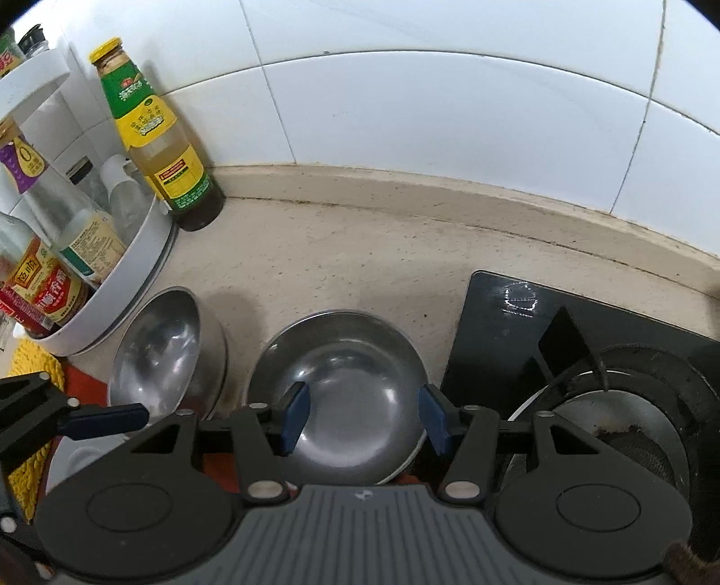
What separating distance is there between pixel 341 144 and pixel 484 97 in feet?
0.479

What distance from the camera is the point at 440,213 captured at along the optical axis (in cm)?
31.1

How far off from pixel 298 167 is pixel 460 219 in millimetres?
180

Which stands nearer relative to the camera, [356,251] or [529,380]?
[529,380]

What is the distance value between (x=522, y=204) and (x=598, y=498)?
0.272m

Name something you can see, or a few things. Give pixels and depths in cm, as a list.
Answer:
- rack (131, 288): 31.1 cm

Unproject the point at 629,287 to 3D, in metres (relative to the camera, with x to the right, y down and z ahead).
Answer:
(0.253, -0.022, 0.243)

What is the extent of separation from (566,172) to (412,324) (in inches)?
7.41

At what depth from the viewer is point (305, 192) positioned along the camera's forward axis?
0.353 meters

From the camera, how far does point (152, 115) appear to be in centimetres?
25.0

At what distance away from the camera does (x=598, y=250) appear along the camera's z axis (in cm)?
26.1

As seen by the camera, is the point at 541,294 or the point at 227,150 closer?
the point at 541,294

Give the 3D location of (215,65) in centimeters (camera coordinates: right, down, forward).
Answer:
(-14.7, -24.5, 24.4)

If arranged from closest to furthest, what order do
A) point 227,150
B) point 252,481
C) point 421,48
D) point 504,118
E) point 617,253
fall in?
point 252,481 < point 421,48 < point 504,118 < point 617,253 < point 227,150

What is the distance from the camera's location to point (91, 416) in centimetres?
12.5

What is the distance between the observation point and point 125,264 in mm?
295

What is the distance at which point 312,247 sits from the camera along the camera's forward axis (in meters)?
0.326

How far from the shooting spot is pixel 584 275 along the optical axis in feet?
0.850
